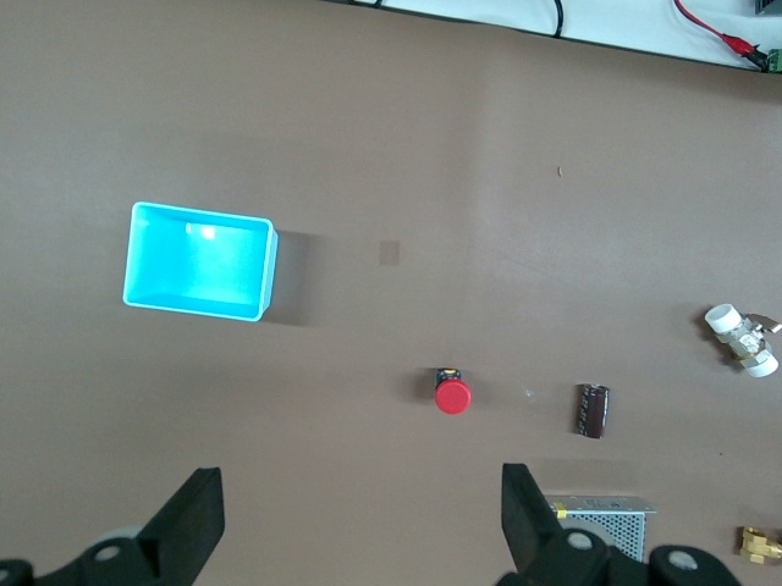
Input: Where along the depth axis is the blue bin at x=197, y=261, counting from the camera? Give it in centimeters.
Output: 55.8 cm
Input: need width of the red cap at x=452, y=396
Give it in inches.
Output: 1.5 in
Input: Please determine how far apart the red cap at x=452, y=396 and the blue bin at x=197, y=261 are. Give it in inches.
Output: 13.2 in
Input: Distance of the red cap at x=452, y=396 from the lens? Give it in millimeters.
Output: 509 mm
